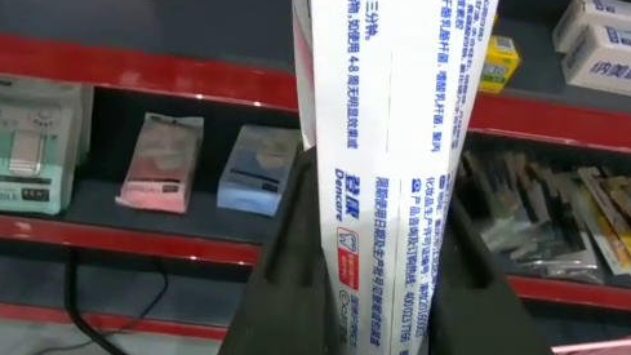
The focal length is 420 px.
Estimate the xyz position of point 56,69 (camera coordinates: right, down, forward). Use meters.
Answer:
(-0.266, -0.111, 0.446)

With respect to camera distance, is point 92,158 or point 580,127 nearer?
point 580,127

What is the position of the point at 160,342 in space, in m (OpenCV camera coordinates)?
(-0.399, 0.426, 1.116)

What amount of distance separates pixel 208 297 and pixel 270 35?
31.86 inches

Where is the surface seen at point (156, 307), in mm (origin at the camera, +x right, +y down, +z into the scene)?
(-394, 325, 1076)

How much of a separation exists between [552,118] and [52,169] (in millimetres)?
786

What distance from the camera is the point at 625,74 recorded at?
1.409 ft

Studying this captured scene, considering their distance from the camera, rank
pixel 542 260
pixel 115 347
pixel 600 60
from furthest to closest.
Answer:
pixel 115 347, pixel 542 260, pixel 600 60

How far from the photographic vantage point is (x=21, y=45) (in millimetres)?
434

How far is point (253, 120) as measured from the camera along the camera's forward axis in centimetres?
91.3

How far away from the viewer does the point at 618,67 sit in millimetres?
424

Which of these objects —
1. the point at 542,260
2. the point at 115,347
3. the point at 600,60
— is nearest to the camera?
the point at 600,60

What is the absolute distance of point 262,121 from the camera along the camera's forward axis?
91.6 cm

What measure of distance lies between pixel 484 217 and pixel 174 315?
30.13 inches

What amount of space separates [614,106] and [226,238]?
0.610m

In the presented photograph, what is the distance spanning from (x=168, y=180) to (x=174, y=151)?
0.065 metres

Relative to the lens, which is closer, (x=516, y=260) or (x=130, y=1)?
(x=130, y=1)

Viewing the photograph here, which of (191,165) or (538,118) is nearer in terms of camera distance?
(538,118)

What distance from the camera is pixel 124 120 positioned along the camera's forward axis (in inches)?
35.57

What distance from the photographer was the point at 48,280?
3.548 ft

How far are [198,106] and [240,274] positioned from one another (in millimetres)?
460

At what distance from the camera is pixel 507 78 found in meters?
0.415

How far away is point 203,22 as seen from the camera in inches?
18.16
